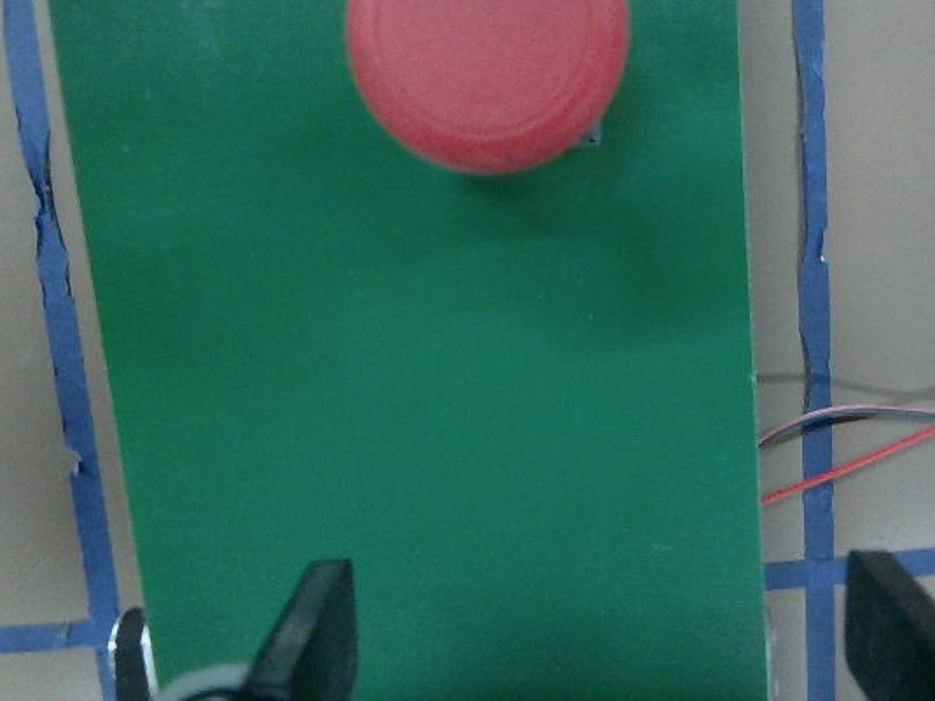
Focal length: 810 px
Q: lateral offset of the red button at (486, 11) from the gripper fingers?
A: Approximately 0.020 m left.
